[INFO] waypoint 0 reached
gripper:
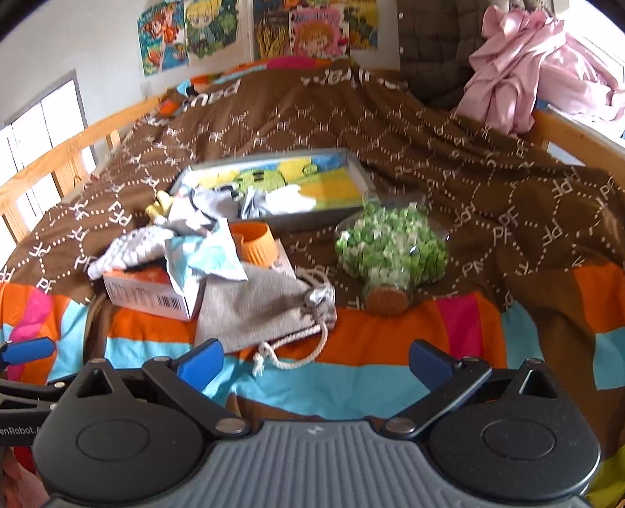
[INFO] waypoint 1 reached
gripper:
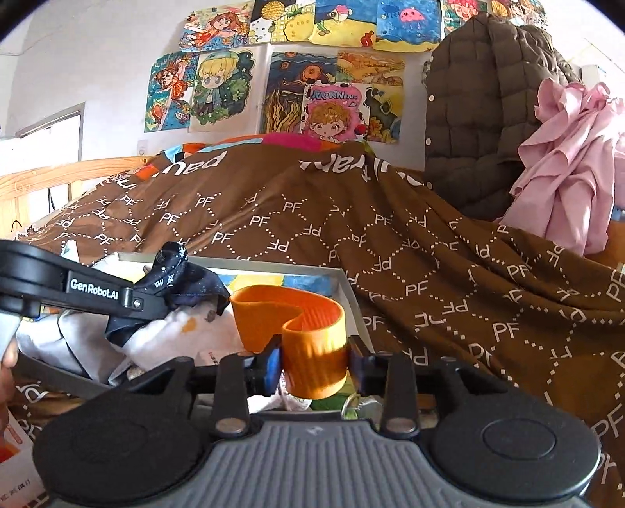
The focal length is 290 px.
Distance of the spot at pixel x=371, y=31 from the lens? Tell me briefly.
I'd estimate 0.823 m.
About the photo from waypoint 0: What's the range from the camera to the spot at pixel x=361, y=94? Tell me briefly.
0.661 m.
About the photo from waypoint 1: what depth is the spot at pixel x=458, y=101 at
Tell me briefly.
The spot at pixel x=458, y=101 sits about 0.602 m away.
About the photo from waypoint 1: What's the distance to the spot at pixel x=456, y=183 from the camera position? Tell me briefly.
I'd estimate 0.619 m.
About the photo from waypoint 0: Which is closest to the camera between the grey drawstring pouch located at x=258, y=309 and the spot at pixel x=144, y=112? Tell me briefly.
The closer one is the grey drawstring pouch located at x=258, y=309.
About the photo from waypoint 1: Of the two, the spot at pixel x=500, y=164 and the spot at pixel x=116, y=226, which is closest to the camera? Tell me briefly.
The spot at pixel x=116, y=226, it seems.
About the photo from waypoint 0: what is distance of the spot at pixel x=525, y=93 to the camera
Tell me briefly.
Its depth is about 0.387 m.
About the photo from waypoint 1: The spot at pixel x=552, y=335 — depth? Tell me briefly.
About 0.217 m.
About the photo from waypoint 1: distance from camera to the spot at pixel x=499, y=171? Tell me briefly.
0.513 m from the camera.
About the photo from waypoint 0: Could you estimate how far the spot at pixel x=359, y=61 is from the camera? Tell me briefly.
It's roughly 0.995 m from the lens.
